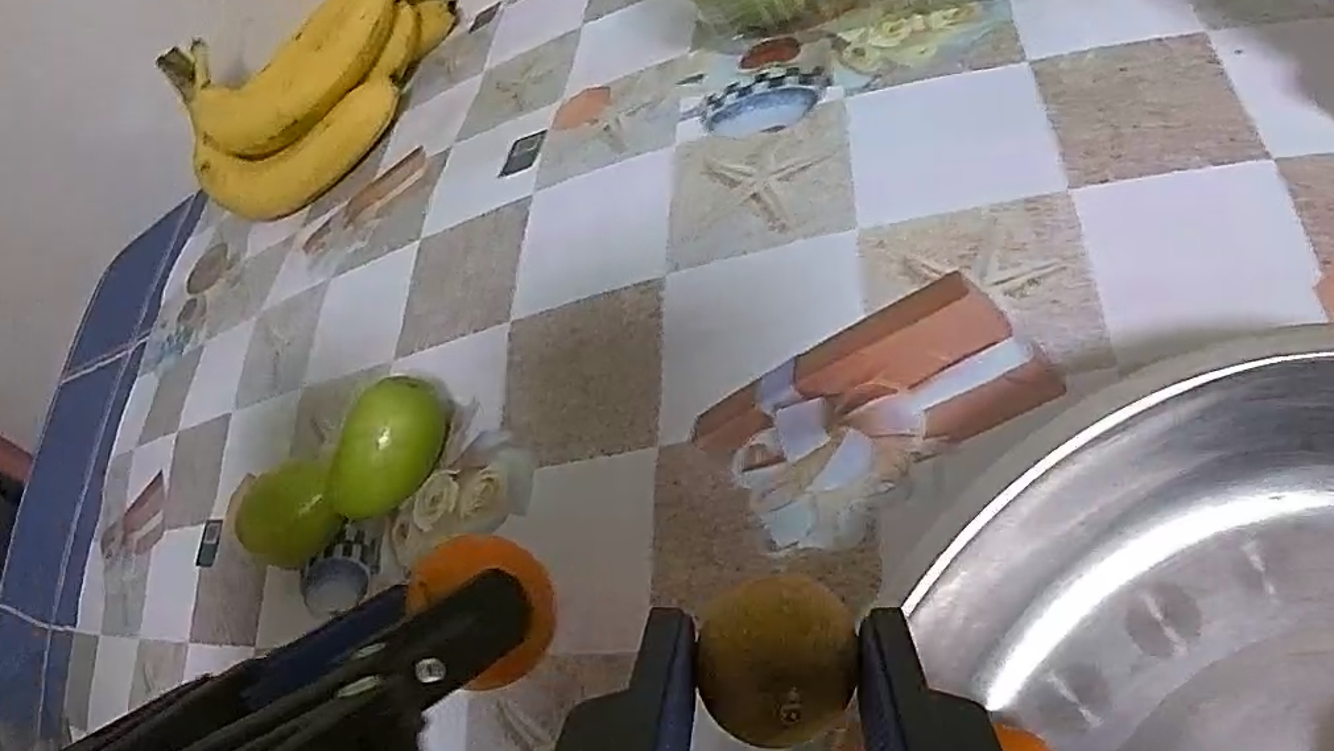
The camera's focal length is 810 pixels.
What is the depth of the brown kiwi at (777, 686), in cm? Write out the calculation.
True size: about 2.6 cm
Opposite edges: (777, 573), (777, 749)
Apparent size = 749 - 573 = 176 px
Depth = focal length * true size / apparent size = 810 * 2.6 / 176 = 12.0 cm
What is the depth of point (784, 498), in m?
0.214
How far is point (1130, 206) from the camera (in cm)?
20.8
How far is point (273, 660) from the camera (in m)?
0.161
